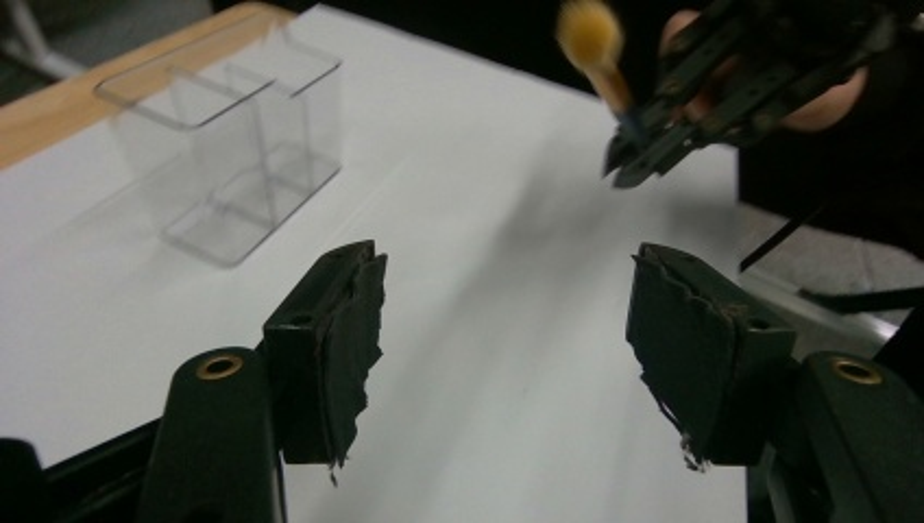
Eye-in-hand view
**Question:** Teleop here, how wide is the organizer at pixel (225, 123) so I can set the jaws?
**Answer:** Roughly 13.1 centimetres.

